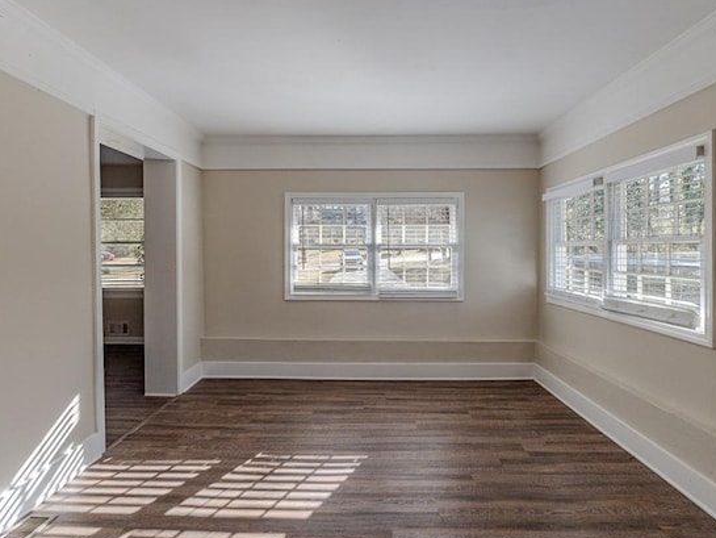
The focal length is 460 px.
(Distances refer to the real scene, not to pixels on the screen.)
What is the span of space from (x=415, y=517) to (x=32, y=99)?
303 centimetres

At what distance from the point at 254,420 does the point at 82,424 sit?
50.2 inches

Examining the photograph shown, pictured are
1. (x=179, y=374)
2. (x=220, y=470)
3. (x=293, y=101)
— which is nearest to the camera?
(x=220, y=470)

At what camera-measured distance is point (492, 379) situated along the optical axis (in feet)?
16.3

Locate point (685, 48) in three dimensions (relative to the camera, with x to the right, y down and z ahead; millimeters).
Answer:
(1899, -1280, 2611)

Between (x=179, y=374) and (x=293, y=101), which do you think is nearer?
(x=293, y=101)

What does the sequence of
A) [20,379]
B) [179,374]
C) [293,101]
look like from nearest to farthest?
[20,379]
[293,101]
[179,374]

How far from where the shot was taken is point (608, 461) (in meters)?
3.02

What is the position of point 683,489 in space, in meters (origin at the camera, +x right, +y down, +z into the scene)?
(1.87, 1.27, 2.60)

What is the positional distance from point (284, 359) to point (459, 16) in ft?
12.6

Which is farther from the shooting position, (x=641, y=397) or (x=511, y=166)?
(x=511, y=166)

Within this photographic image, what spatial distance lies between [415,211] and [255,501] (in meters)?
3.36

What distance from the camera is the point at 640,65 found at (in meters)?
2.98

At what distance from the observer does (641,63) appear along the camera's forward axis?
2.96m

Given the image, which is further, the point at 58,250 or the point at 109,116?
the point at 109,116

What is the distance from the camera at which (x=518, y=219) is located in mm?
5011

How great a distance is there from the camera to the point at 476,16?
239cm

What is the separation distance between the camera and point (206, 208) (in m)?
5.20

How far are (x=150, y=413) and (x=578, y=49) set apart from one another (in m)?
4.26

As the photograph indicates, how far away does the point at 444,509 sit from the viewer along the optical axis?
2.50 meters

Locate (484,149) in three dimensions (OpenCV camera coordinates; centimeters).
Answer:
(137, -129, 496)

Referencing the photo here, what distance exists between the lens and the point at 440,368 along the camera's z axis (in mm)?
5028

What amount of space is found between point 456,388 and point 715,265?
2735mm
